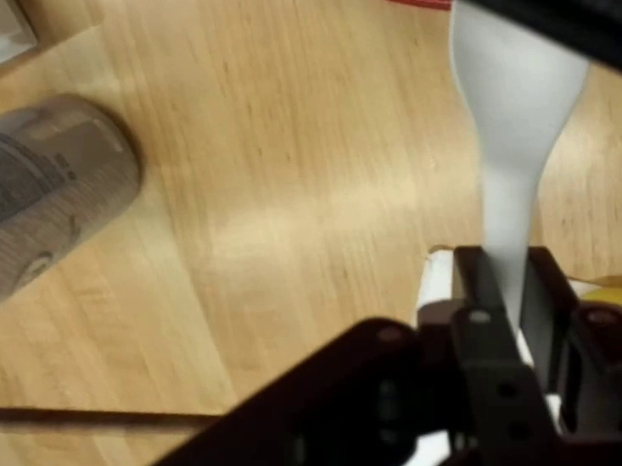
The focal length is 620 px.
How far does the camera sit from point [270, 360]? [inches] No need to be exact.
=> 14 inches
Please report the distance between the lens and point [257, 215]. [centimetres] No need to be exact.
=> 31 centimetres
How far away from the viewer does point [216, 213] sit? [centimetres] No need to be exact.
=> 32 centimetres
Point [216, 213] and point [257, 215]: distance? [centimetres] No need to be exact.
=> 2 centimetres
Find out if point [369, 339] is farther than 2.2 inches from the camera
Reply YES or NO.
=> YES
